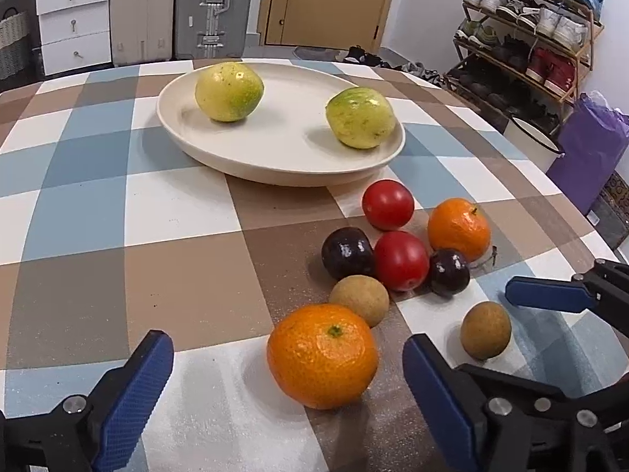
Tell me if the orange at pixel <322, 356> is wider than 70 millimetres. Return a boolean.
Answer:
false
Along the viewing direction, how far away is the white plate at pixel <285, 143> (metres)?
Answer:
It's about 0.254 metres away.
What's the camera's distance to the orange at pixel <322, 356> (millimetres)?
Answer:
Close to 109 millimetres.
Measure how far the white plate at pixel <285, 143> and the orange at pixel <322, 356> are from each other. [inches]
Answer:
Estimated: 7.3 inches.
